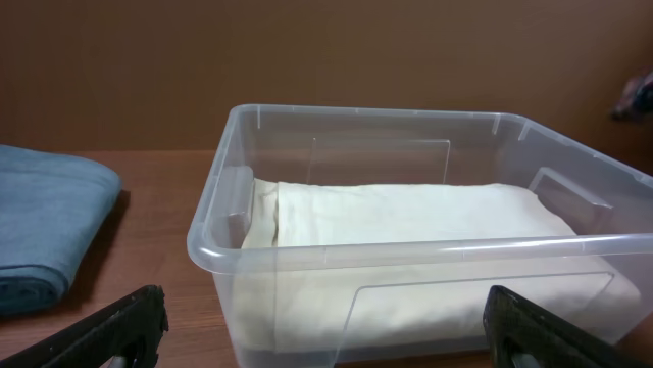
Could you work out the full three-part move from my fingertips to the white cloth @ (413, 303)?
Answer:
5.9 cm right, 9.8 cm down and 9.5 cm forward.
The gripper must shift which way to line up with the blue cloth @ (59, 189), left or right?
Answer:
Left.
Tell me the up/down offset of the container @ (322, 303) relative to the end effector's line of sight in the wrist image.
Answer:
8.4 cm down.
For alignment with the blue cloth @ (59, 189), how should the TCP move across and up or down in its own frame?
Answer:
29.9 cm left and 9.3 cm down.
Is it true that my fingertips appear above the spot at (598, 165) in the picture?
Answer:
No.
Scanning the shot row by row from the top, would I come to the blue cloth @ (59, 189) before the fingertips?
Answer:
Yes.
